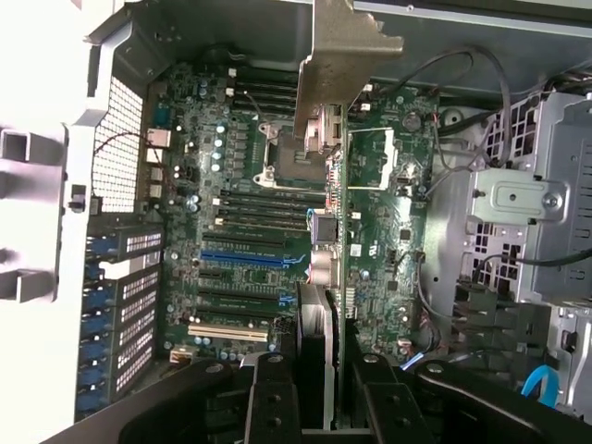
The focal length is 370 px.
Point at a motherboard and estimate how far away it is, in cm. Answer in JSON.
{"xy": [237, 190], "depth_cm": 39.8}
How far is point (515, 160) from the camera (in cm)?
35.4
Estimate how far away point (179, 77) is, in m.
0.392
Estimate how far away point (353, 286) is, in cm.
40.4
